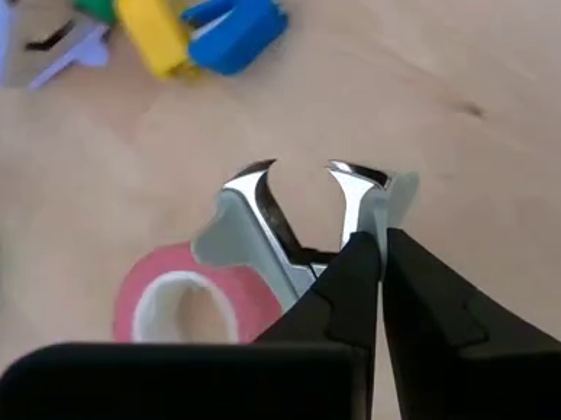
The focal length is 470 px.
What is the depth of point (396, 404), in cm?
16.0
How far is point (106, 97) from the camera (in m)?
0.210
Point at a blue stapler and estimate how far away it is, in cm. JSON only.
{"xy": [238, 21], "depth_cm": 17.3}
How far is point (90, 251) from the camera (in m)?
0.207
